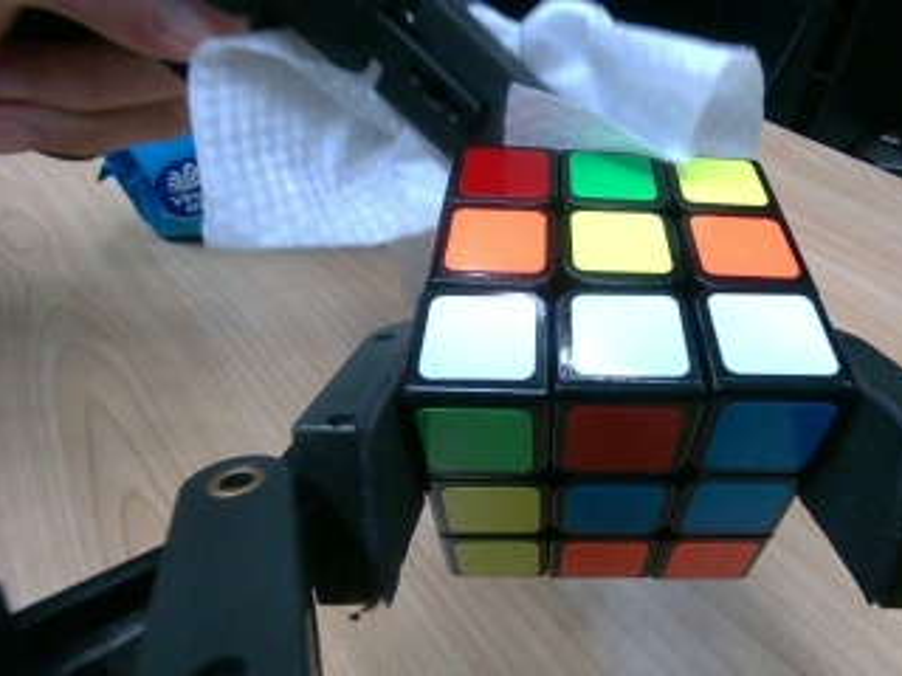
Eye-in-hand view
To get to the white tissue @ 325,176, must the colourful cube @ 632,387 move right or left in the picture?
A: left B: right

A

Relative to where the colourful cube @ 632,387 is, is the white tissue closer to the lens or farther from it?
A: closer B: farther

B

Compared with the white tissue, is the colourful cube @ 632,387 down or up in the picture?
A: up B: down

B

Does the colourful cube @ 632,387 come in narrower than 3 centimetres?
A: No B: Yes

A

